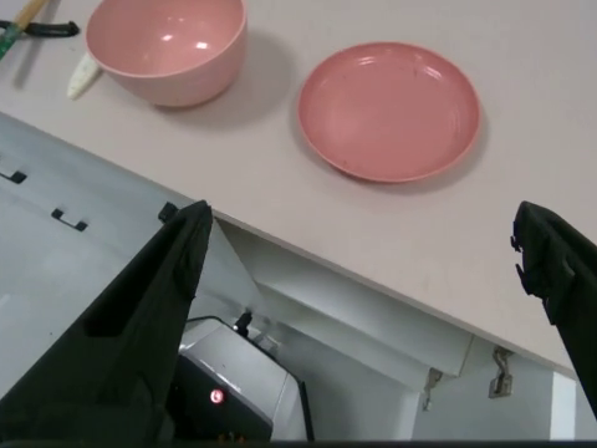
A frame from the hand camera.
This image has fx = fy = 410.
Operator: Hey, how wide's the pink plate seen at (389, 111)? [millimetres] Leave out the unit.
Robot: 164
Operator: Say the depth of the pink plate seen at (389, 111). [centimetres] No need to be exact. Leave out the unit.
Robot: 39
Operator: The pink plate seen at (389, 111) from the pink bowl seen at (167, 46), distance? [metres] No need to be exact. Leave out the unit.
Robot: 0.24
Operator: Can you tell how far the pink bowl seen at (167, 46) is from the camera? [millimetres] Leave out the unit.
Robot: 419
